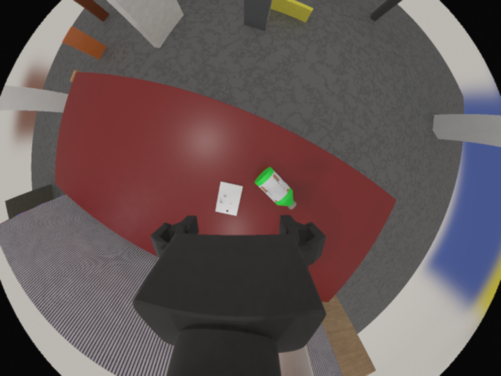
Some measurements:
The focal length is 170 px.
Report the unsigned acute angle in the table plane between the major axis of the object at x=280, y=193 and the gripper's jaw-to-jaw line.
around 45 degrees
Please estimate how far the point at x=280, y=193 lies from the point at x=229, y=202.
around 17.6 centimetres
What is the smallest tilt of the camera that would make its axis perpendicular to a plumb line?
around 76 degrees
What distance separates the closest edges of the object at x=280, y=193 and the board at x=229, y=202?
around 4.6 centimetres
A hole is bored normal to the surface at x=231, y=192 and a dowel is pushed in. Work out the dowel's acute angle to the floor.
around 90 degrees
